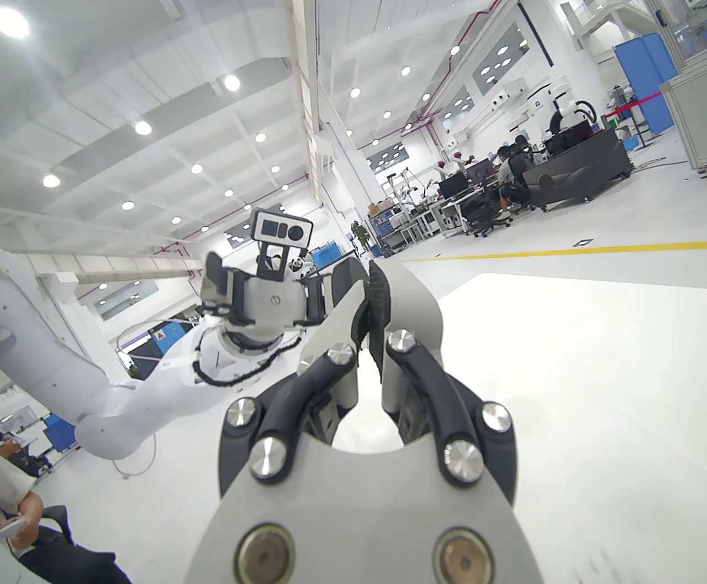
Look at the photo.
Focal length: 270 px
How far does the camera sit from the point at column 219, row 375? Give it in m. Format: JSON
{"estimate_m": 0.36}
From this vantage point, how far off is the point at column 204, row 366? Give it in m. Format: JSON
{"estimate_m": 0.35}
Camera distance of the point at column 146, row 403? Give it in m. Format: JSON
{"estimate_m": 0.39}
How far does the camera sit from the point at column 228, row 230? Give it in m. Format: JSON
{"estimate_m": 6.73}
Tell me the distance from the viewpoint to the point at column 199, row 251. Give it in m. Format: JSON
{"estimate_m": 6.87}
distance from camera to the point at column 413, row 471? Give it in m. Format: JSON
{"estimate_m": 0.06}
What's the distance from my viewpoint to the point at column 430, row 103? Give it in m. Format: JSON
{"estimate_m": 6.62}
